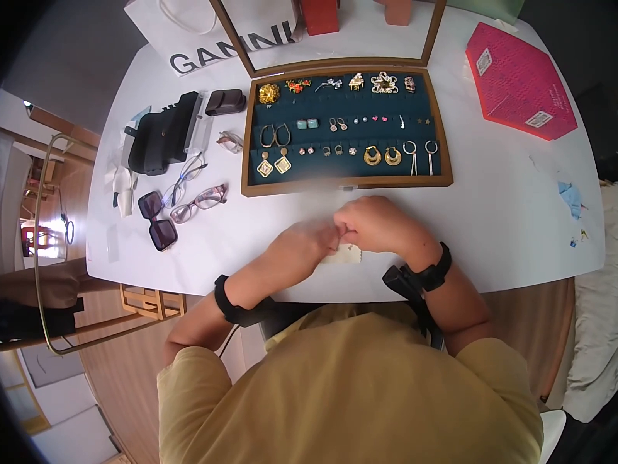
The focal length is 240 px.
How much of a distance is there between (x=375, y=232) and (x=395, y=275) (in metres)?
0.081

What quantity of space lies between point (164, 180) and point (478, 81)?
2.411 ft

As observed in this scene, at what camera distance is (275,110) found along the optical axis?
39.4cm

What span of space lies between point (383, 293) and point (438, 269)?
0.111 m

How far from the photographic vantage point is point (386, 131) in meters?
0.357

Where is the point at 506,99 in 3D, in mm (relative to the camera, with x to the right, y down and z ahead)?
(333, -237, 252)

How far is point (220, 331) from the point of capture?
31.2 centimetres

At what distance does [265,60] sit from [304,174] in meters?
0.300

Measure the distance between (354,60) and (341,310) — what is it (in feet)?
1.595

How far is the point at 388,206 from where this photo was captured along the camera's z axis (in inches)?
11.76

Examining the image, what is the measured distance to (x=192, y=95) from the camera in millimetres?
426

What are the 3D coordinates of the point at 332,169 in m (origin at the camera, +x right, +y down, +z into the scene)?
(0.038, -0.102, 0.376)

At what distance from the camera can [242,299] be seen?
11.78 inches

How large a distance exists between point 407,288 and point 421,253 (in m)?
0.070

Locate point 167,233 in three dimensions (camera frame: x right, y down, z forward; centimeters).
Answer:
(-30.2, 0.1, 43.9)

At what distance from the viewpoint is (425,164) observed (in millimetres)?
352

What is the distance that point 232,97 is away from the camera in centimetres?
39.6

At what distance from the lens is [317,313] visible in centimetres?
46.4
